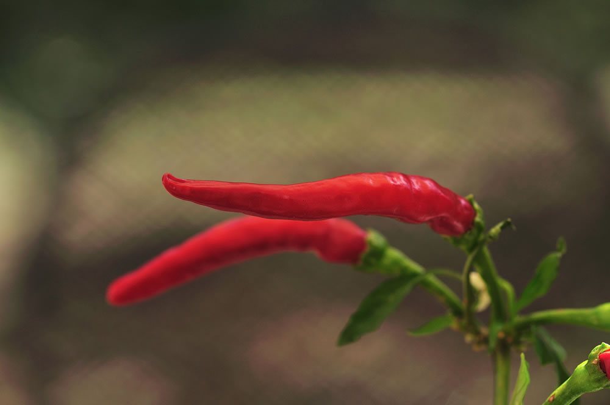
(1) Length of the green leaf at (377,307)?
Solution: 27 millimetres
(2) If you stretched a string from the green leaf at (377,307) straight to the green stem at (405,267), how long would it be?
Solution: 18 millimetres
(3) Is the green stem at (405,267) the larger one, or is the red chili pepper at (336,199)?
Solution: the red chili pepper
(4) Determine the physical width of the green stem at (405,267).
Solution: 4 millimetres
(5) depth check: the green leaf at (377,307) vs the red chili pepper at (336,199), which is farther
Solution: the green leaf
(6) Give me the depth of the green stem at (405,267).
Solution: 253 millimetres
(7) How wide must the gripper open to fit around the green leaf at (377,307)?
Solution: 7 millimetres
